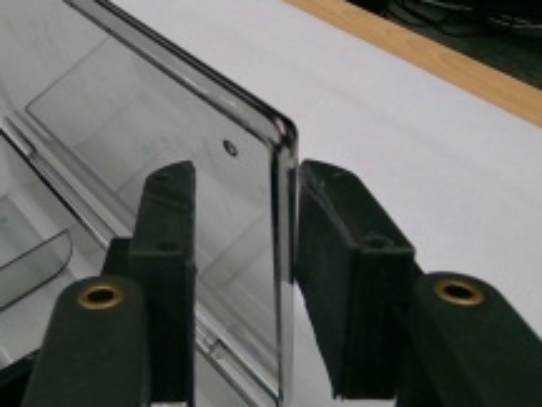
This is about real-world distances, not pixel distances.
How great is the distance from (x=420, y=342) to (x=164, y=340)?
0.033m

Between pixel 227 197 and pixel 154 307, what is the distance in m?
0.031

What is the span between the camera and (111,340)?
61 millimetres

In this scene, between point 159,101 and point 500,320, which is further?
point 159,101

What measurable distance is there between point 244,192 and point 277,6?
1.209 ft

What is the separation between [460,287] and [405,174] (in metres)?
0.243

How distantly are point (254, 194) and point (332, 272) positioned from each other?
0.058ft

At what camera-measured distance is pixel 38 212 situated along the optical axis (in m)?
0.262

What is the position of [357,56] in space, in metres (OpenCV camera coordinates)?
(0.060, -0.103, 0.388)

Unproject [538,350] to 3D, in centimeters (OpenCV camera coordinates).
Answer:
(2.9, 1.6, 6.6)

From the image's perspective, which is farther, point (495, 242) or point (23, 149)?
point (495, 242)

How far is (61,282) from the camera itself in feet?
0.785

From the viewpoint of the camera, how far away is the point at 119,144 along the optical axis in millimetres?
155

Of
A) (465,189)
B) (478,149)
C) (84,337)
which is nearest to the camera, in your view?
(84,337)

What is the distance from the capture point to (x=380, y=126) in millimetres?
338

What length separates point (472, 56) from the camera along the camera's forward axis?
1.654m

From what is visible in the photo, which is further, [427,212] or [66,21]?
[427,212]

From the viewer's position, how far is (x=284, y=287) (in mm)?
104

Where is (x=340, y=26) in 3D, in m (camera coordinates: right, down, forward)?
(0.056, -0.146, 0.450)

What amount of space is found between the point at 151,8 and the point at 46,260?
25.3 cm

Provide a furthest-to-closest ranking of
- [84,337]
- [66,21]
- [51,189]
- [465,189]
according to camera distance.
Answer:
[465,189] → [51,189] → [66,21] → [84,337]

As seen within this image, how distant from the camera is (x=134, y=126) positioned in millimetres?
130

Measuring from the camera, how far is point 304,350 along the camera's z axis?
0.236 metres
